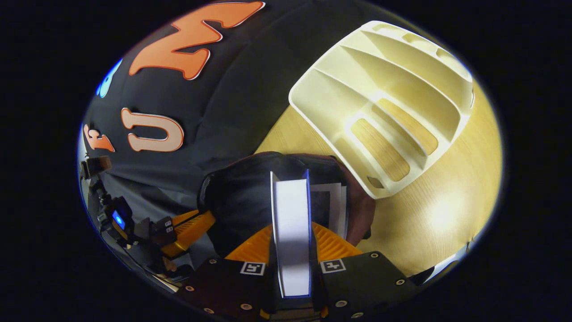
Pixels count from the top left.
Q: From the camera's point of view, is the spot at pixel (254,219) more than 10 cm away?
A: yes
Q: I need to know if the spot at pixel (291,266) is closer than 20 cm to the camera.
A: yes
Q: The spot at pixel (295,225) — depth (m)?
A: 0.111 m
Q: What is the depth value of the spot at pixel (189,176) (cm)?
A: 54.0 cm
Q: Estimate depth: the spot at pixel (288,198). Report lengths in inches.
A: 4.6 in
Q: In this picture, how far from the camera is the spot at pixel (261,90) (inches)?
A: 17.1 in
